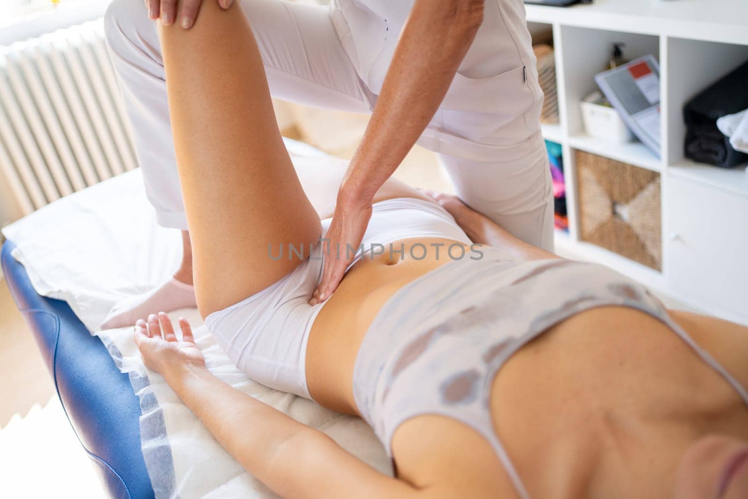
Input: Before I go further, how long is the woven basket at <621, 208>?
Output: 1.3 ft
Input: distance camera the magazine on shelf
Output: 8.5 ft
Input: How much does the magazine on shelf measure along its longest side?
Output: 0.9 ft
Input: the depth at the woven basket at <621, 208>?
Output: 8.9 ft
